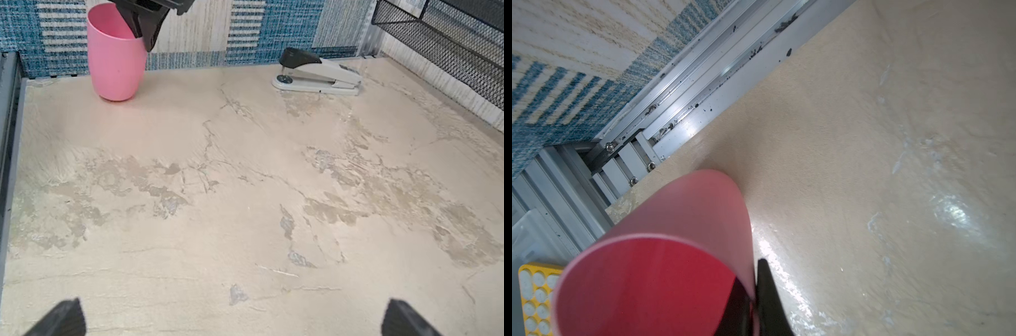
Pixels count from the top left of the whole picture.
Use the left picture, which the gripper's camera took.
Relative to the gripper, the opaque pink cup at (116,59) is on the left.
